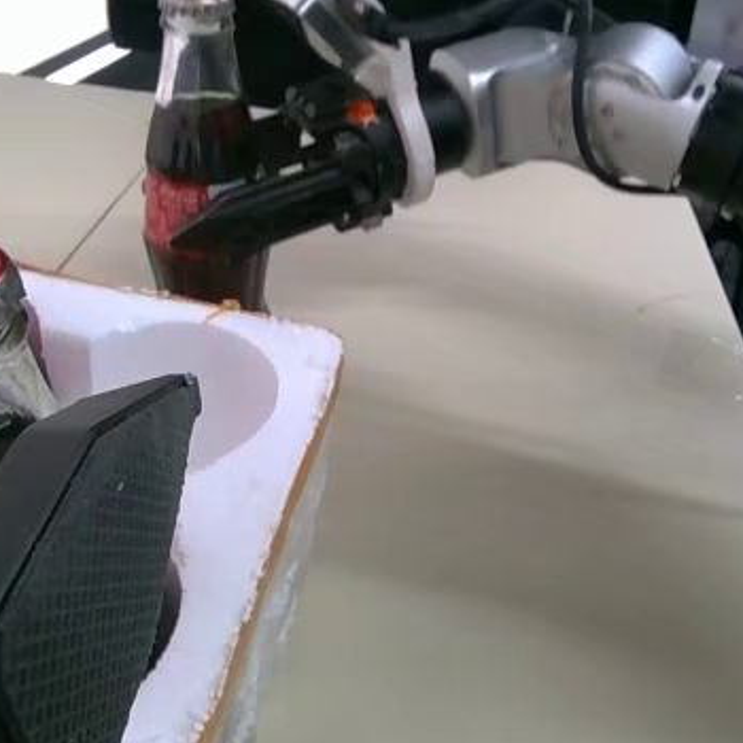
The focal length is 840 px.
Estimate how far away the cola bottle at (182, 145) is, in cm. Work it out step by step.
Actual span ~ 4.2 cm
Edge pixels: (147, 145), (247, 145)
Span in pixels = 247 - 147 = 100 px
Depth = focal length * actual span / span in pixels = 840 * 4.2 / 100 = 35.3 cm
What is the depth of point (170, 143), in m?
0.339
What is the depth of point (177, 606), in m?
0.196
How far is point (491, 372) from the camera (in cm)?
43.5
